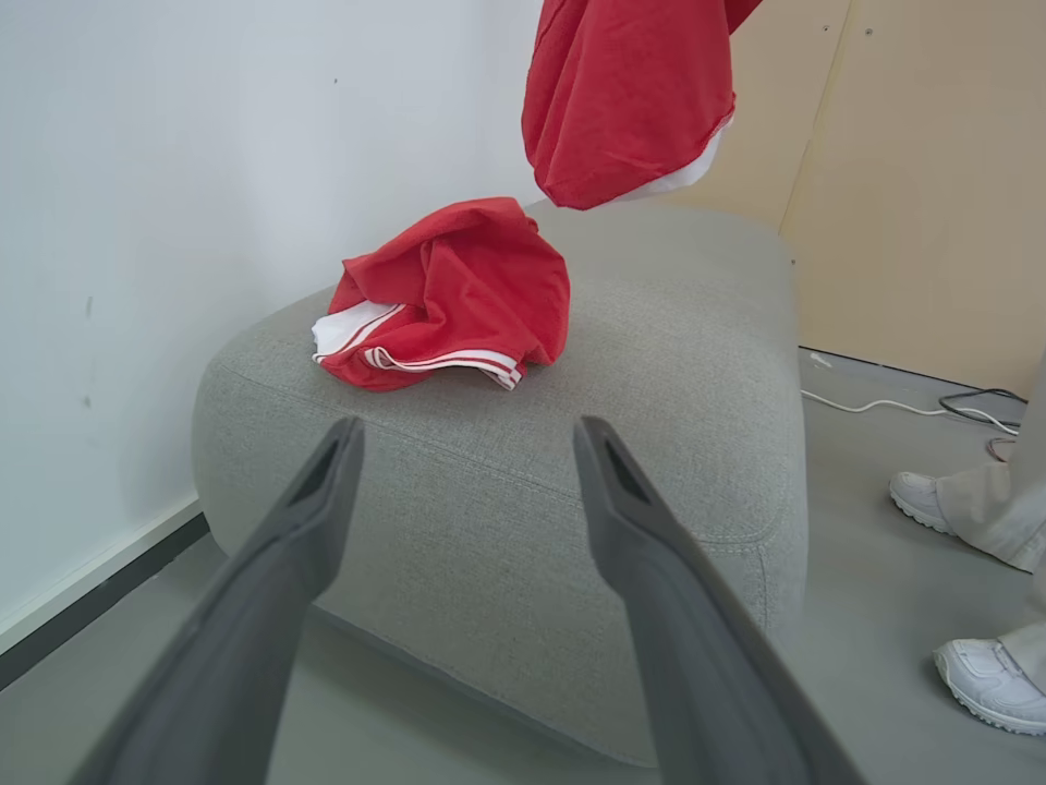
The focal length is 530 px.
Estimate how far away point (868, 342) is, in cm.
137.3
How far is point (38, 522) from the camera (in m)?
0.51
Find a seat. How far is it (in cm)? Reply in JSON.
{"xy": [508, 492], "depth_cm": 38.3}
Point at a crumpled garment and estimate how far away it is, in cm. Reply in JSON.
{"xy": [452, 296], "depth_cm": 41.9}
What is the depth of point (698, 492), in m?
0.37
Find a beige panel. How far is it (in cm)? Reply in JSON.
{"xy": [943, 162], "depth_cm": 115.2}
